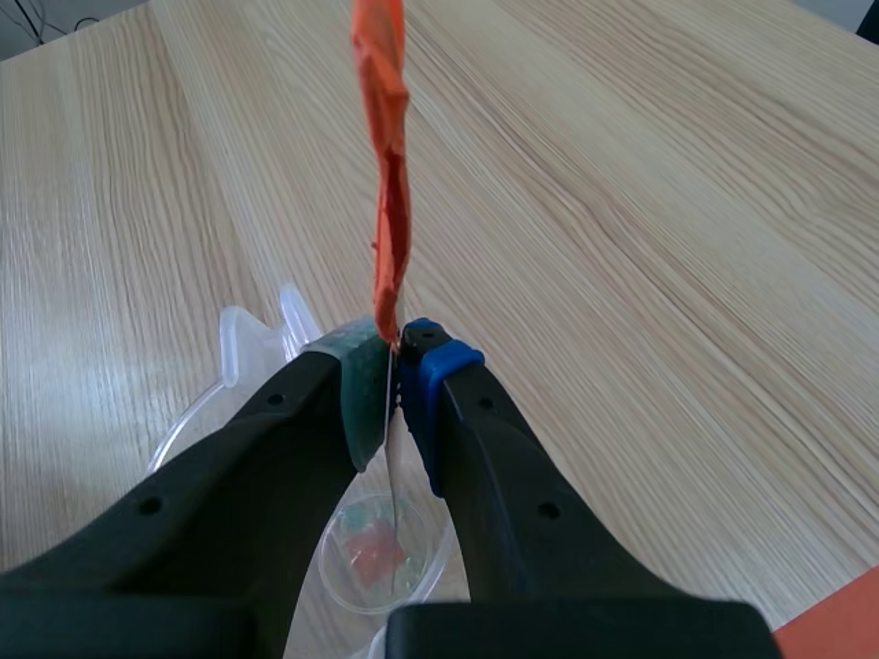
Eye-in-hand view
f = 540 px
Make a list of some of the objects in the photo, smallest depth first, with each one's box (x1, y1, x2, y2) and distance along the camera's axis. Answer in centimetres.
- clear plastic container: [148, 286, 455, 659], 21.6 cm
- red object: [345, 520, 405, 586], 21.9 cm

